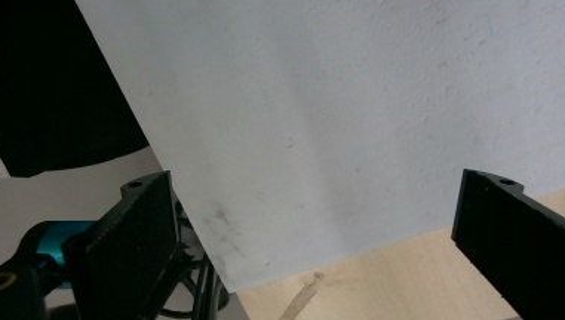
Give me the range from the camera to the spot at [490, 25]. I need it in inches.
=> 8.3 in
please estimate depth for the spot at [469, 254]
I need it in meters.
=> 0.093 m
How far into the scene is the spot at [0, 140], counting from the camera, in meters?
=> 0.340 m
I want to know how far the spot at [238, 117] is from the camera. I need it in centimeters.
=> 23.6 cm
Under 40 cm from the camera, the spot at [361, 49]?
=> yes
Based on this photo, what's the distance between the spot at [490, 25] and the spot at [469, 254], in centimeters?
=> 18.2 cm
